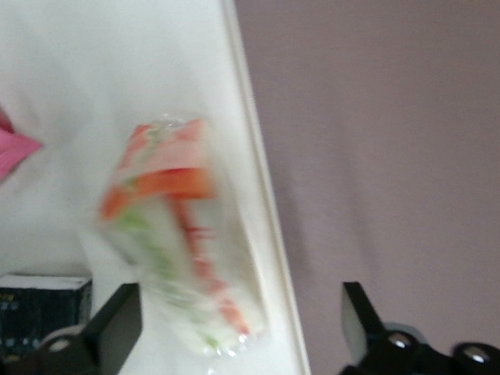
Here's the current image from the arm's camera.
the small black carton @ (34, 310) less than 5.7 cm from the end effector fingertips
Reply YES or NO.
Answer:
NO.
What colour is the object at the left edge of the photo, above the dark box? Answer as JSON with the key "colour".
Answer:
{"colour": "pink"}
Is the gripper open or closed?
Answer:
It is open.
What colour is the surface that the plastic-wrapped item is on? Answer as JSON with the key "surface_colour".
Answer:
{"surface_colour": "white"}
